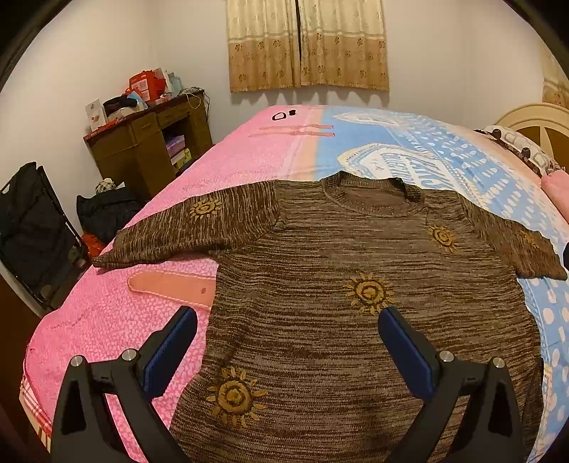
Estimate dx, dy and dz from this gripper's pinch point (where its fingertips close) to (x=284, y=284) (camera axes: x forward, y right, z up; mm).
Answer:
(100, -1, -7)

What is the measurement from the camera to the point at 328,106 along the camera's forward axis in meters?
1.095

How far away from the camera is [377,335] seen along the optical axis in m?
0.180

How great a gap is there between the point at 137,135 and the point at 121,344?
1.509 metres

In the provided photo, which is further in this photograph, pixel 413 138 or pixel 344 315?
pixel 413 138

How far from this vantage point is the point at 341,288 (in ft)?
0.726

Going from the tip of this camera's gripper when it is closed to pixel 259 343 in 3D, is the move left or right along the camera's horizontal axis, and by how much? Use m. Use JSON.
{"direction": "left", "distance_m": 0.024}

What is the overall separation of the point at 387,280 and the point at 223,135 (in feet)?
8.018

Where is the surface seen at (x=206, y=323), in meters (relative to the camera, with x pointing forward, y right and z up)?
(0.200, -0.079, -0.078)

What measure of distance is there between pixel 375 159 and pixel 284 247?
1.161ft

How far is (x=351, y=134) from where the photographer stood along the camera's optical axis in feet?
2.062

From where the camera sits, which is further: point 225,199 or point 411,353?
point 225,199

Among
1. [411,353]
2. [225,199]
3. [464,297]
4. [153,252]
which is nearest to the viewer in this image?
[411,353]

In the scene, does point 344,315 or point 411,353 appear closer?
point 411,353

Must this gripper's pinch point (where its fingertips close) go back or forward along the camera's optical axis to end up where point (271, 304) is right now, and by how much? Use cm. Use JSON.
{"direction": "forward", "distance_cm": 8.3}

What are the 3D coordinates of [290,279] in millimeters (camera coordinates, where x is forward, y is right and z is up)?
(235, 5, -37)

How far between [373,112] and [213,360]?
1.271 metres

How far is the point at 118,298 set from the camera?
215 mm

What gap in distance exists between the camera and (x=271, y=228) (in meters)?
0.292

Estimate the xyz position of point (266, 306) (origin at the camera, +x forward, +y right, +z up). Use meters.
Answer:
(0.212, -0.019, -0.061)

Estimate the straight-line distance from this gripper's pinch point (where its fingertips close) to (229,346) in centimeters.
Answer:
8.8

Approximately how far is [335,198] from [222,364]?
0.942 ft

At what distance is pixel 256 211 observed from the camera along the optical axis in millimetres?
318

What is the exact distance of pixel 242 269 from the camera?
9.67 inches

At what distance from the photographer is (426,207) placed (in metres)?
0.312

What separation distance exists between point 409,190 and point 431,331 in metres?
0.255

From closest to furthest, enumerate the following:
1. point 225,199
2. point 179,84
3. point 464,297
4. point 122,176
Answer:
point 464,297
point 225,199
point 122,176
point 179,84
